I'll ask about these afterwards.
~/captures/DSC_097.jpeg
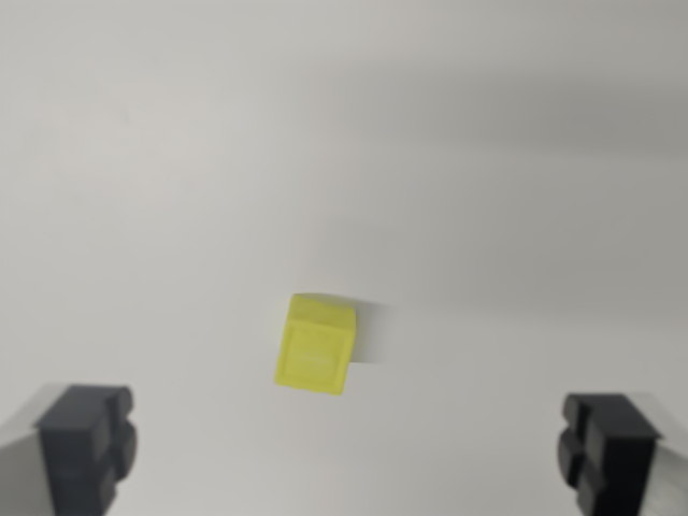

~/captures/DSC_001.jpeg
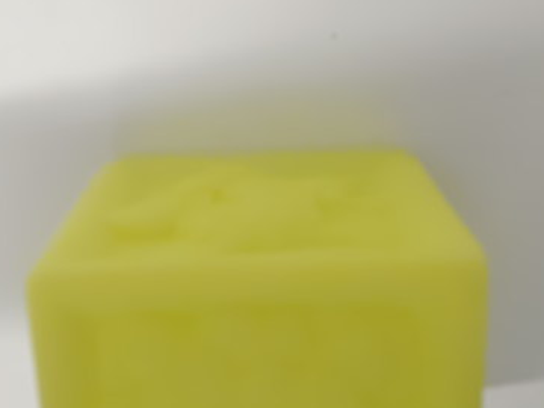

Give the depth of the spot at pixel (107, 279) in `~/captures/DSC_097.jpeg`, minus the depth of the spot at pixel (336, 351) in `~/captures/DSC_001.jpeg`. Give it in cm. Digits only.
35.5
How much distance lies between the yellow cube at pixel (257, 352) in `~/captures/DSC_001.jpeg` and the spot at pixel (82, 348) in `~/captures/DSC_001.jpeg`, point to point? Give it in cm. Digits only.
2.1
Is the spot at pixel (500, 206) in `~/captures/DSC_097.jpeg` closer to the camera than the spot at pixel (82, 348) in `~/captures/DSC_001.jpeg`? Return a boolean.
false
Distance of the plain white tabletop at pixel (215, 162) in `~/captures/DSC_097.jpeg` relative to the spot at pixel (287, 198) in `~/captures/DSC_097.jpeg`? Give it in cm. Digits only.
6.2
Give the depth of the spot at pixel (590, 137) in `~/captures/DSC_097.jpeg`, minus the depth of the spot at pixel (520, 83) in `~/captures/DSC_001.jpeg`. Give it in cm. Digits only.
28.6
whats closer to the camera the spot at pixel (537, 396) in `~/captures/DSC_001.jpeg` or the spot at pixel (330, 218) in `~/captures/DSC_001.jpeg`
spot at pixel (330, 218) in `~/captures/DSC_001.jpeg`
